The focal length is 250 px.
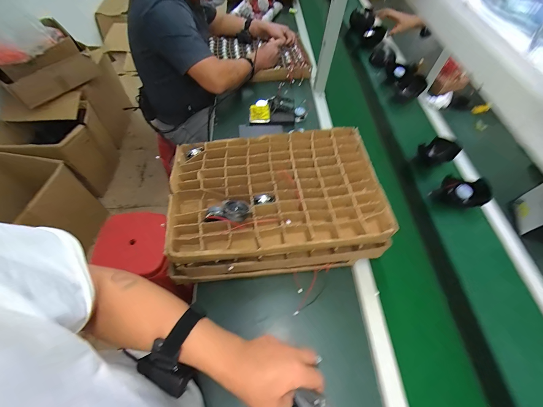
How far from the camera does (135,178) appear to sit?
1413mm

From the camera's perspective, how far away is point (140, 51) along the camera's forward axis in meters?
0.748

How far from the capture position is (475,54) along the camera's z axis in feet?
1.120

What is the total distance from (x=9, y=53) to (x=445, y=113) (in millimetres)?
1567

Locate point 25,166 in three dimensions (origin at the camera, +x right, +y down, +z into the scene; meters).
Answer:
(-0.946, -0.141, 0.974)

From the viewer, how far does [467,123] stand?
95.9 centimetres

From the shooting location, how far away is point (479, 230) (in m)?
0.871

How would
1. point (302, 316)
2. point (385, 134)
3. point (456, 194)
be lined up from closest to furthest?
point (302, 316), point (456, 194), point (385, 134)

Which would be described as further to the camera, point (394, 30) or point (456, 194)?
point (394, 30)

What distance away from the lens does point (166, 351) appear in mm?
307

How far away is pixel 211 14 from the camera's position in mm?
927

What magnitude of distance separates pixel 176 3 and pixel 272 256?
75.3 centimetres

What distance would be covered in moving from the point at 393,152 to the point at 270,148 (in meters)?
0.664

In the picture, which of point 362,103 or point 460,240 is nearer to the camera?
point 460,240

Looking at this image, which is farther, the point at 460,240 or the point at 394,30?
the point at 394,30

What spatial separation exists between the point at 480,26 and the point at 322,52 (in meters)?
0.609

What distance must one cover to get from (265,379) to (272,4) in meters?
1.492

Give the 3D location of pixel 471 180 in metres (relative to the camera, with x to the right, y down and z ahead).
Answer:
(0.598, -0.068, 0.758)

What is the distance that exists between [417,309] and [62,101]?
1457 mm

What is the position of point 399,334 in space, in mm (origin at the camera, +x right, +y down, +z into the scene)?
(311, 318, 613)

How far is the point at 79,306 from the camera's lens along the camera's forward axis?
24.6 centimetres

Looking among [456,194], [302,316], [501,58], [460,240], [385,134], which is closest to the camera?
[501,58]

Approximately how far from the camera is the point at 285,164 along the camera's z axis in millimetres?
590
